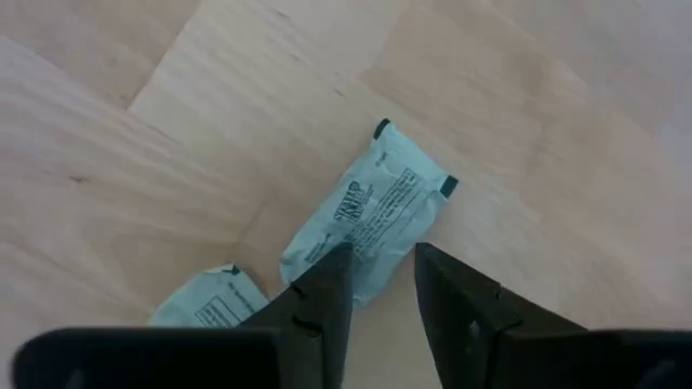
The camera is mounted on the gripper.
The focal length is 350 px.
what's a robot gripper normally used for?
grabbing and holding things
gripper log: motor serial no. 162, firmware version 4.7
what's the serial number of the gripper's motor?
162
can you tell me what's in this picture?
a black gripper is reaching toward a small pale green packet on a light wooden surface, with part of another similar packet to its left.
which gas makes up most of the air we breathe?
nitrogen
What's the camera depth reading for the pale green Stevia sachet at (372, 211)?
10.6 centimetres.
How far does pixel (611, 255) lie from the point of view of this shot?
13.1 centimetres.
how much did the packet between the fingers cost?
can't tell from a photo
